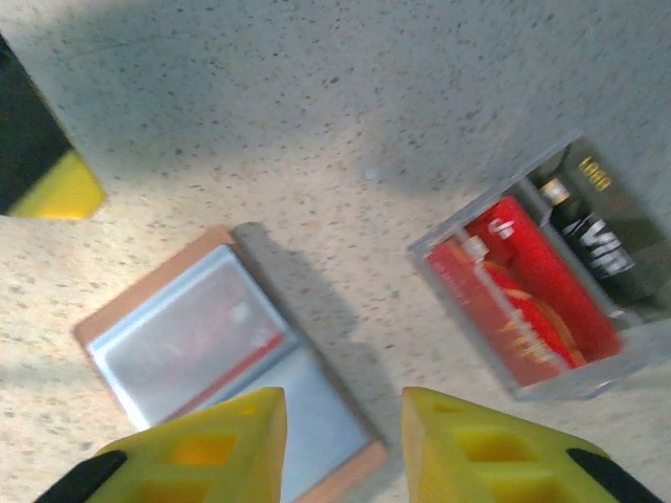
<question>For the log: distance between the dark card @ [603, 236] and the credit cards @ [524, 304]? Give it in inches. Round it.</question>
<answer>Straight line: 2 inches.</answer>
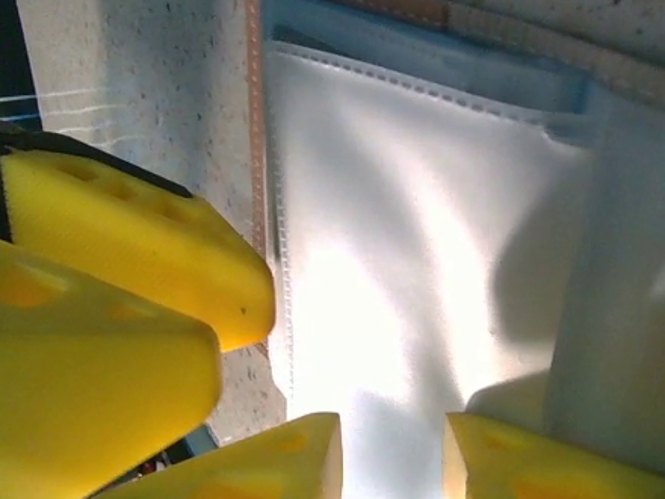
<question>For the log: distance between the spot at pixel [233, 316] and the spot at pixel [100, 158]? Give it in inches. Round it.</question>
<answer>Straight line: 2 inches.</answer>
